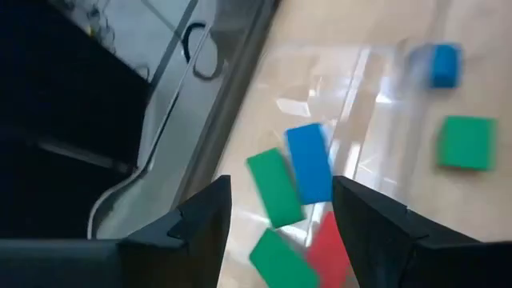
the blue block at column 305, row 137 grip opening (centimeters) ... 3
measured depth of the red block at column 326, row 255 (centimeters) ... 19
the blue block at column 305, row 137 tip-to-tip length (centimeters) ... 6
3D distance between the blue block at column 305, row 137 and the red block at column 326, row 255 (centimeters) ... 9
